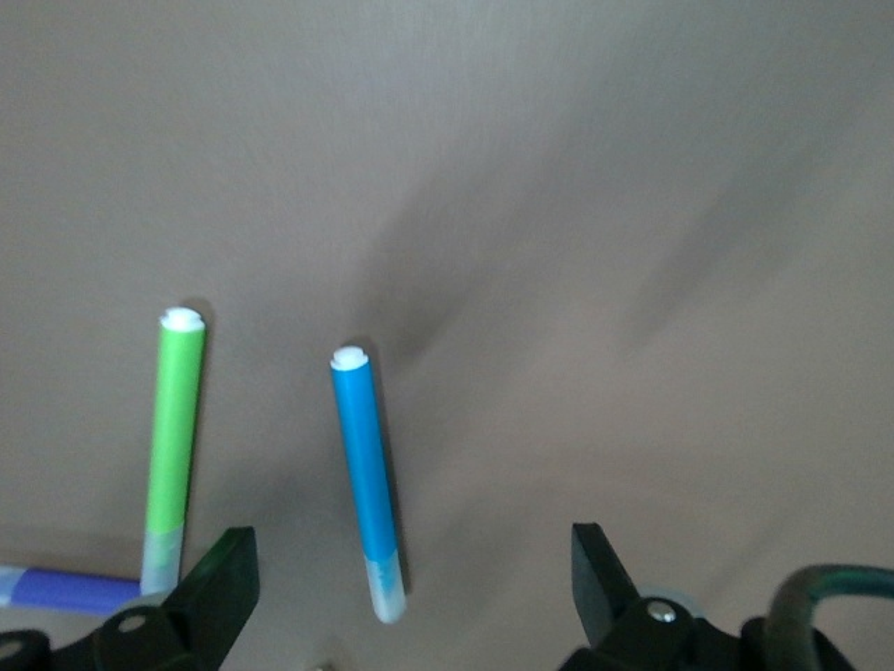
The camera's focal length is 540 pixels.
Along the viewing direction, how far away is the blue marker at (352, 371)? In inches, please. Format: JSON
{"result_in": 7.9}

What lateral offset separates the blue marker at (352, 371) from the gripper's fingertips? In inches, please. Format: JSON Count left as positive.
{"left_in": 1.0}

How far is the blue marker at (352, 371) from the tool's pointing line, up or down, in the wrist camera image? In inches, please. Format: JSON Count up as positive.
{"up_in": 1.7}

